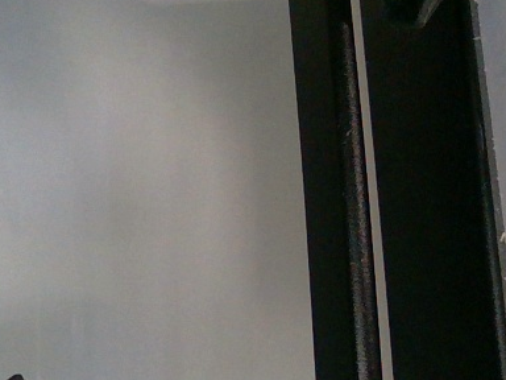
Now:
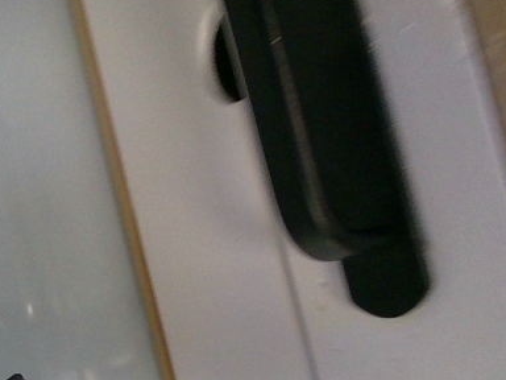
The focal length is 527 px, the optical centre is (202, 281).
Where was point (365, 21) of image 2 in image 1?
out of view
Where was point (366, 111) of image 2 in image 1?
out of view
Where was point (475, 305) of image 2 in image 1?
out of view
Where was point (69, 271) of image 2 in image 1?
[309, 365]
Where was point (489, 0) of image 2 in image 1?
out of view
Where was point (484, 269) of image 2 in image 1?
out of view
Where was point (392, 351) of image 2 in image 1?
out of view
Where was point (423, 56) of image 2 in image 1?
out of view
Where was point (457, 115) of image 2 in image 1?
out of view
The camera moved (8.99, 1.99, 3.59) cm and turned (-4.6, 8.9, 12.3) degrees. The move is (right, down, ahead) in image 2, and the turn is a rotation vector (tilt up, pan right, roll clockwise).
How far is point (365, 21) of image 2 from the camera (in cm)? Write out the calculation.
In image 1: out of view, so can't triangulate
Estimated depth ≈ 14.9 cm
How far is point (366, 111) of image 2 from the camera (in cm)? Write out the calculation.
In image 1: out of view, so can't triangulate
Estimated depth ≈ 14.6 cm
